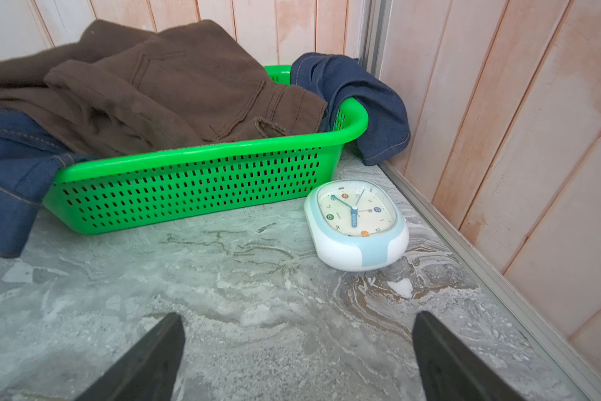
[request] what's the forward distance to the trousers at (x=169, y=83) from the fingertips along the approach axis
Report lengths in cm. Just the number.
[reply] 25.6
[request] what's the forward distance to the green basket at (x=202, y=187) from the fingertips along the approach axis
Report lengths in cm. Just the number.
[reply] 16.9
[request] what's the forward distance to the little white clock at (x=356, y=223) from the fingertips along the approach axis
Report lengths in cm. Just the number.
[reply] 14.4
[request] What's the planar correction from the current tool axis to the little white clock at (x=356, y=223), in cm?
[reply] right 6.0; down 6.3
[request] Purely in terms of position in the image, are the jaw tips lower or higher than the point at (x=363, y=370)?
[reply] higher
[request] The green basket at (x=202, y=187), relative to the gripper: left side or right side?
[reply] left
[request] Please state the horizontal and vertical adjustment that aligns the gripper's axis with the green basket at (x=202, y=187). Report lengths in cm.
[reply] left 9.3; down 3.8
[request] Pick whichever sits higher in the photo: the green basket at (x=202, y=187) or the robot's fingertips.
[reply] the green basket at (x=202, y=187)
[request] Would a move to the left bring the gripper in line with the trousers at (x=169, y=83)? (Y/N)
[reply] Y
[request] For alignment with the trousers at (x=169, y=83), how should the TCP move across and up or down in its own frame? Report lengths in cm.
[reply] left 14.6; up 4.4
